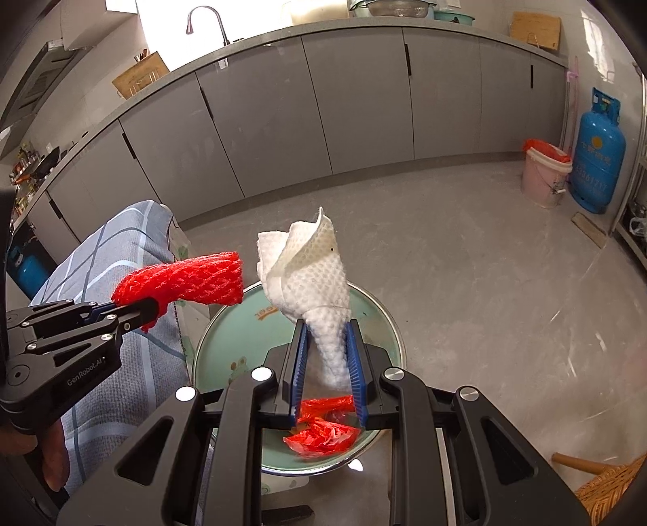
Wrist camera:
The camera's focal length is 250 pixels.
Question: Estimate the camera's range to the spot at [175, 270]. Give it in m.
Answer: roughly 0.151m

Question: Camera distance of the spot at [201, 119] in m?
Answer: roughly 0.801m

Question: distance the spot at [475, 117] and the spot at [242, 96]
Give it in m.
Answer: roughly 1.075m

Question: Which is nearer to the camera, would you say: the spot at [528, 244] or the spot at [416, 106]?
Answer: the spot at [528, 244]

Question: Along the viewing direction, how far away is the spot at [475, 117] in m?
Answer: roughly 0.902m

